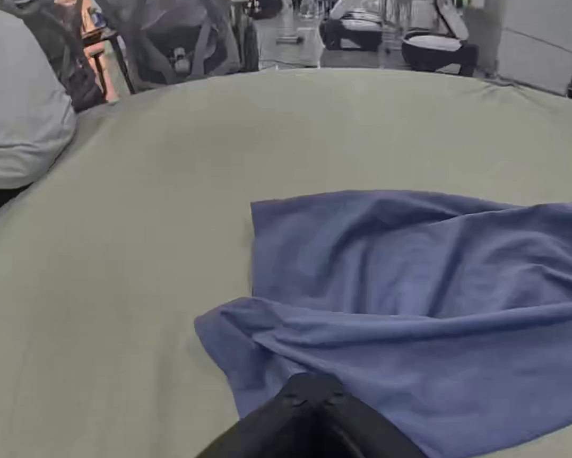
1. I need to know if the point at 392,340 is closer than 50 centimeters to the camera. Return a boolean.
True
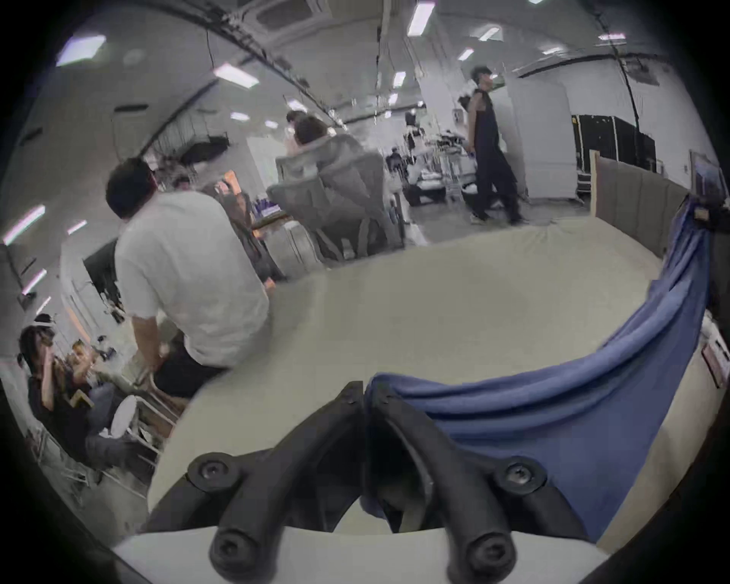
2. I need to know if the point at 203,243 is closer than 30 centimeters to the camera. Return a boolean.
False
